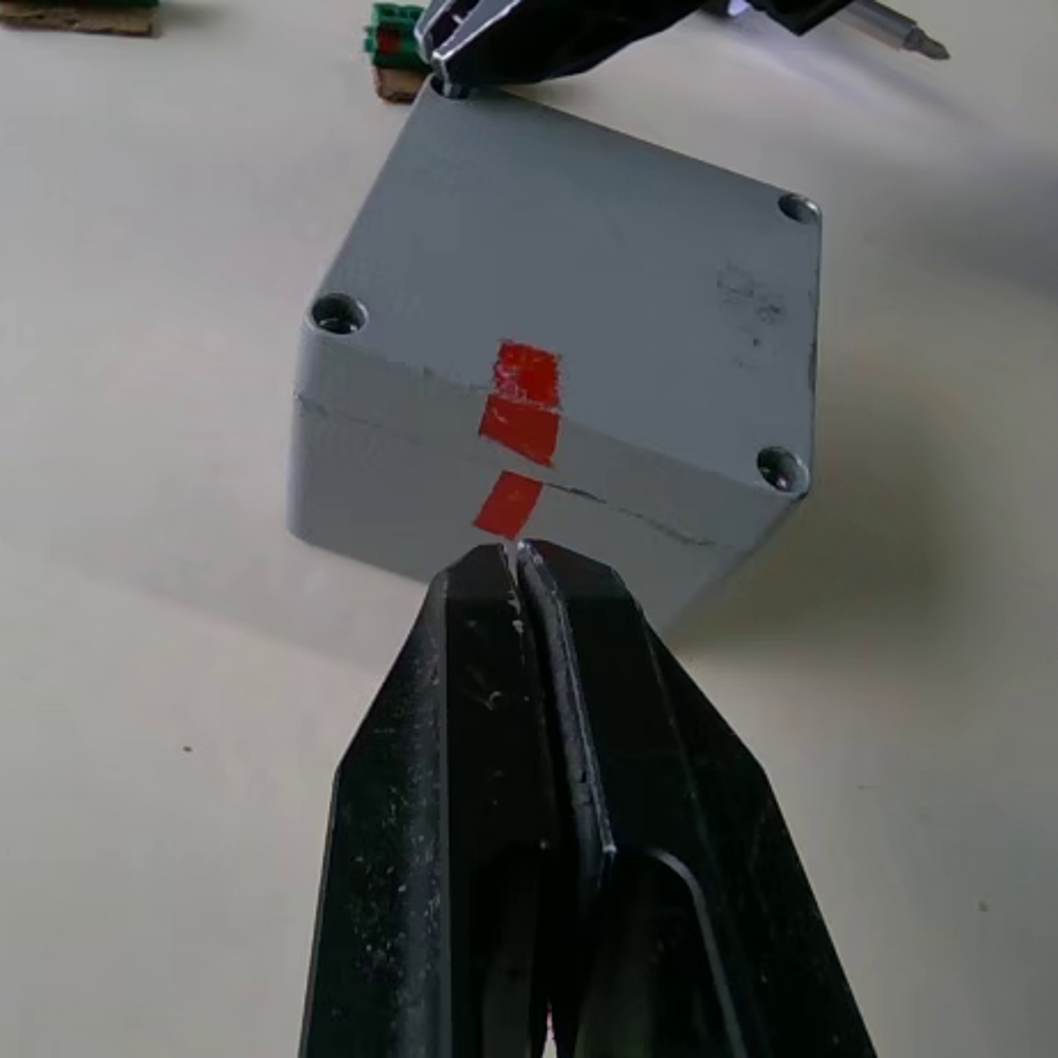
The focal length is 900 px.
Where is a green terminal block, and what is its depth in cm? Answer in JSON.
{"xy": [390, 44], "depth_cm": 24.9}
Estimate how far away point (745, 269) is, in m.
0.155
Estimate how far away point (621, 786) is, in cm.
6.1
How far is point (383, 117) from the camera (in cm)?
25.4
